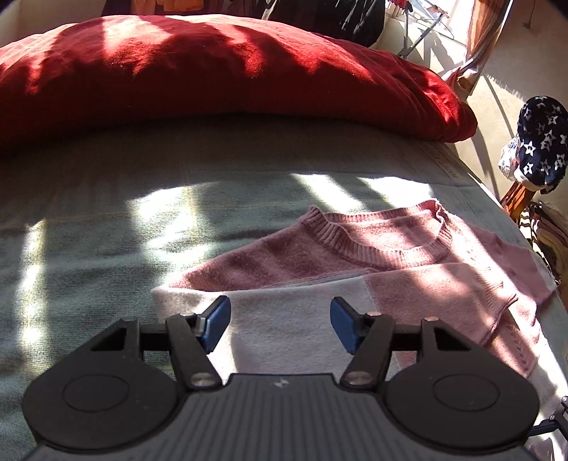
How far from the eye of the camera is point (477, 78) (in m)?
1.14

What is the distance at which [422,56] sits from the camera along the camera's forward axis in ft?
5.10

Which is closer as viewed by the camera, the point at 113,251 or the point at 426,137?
the point at 113,251

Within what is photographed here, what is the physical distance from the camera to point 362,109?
1.416 ft

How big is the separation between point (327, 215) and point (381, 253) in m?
0.07

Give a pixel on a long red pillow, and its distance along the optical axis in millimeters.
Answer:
[212,71], 296 millimeters

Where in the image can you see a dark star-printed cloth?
(541, 138)

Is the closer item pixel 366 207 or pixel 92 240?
pixel 92 240

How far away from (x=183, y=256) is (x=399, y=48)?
2510 millimetres

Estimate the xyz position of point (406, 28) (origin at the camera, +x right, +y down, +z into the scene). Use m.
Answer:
(1.083, -1.823, 1.544)

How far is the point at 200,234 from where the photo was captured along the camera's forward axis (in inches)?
8.81

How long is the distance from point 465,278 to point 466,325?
63mm

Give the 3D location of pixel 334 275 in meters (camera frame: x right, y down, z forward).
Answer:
(0.045, 0.030, 0.218)

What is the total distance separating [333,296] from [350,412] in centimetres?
16.0

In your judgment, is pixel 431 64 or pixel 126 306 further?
pixel 431 64

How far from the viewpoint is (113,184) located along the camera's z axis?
0.24m

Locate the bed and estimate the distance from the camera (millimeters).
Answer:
(88,220), 202 millimeters

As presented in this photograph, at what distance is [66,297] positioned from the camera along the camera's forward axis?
0.15 meters

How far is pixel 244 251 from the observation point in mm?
207

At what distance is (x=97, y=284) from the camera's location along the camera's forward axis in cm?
16.7
